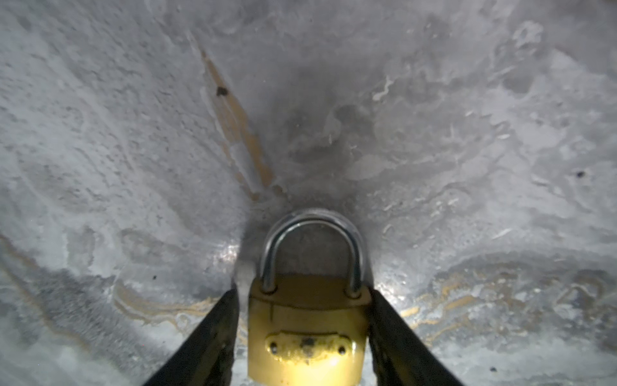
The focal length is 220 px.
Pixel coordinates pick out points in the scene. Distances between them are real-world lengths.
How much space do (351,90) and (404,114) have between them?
0.069ft

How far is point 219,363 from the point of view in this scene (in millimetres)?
63

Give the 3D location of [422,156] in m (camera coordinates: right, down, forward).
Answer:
(0.045, -0.009, 0.081)

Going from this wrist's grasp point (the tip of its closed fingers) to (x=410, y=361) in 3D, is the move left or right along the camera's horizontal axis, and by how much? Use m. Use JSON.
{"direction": "right", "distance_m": 0.031}

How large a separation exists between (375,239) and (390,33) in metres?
0.07

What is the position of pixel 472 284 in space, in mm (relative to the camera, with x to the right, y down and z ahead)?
(74, 42, 94)

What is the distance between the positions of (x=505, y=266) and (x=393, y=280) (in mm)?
47

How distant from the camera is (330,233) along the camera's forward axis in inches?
3.48

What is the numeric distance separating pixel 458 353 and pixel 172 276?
0.449 ft

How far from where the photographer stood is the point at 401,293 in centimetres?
9.5

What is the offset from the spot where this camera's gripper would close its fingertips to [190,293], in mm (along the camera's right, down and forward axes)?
(-50, -4, 3)

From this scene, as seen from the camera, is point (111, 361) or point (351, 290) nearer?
point (351, 290)

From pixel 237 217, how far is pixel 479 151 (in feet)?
0.31

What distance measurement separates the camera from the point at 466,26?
7.0cm

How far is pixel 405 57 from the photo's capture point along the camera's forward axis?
73 millimetres

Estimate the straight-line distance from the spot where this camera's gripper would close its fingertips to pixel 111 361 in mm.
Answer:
101

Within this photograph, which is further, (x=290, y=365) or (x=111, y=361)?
(x=111, y=361)

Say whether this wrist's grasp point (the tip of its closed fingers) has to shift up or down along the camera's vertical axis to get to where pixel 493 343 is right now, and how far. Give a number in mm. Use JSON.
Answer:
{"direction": "down", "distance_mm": 20}

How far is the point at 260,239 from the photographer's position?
9.0 centimetres

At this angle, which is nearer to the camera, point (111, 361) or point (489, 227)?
point (489, 227)

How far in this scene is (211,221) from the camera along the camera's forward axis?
0.09 metres

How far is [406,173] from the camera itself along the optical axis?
8.2 centimetres

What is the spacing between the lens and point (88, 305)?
0.326 feet

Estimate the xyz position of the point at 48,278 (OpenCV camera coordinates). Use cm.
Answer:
(-11.4, 4.1, 9.6)

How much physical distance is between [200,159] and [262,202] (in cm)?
2.8
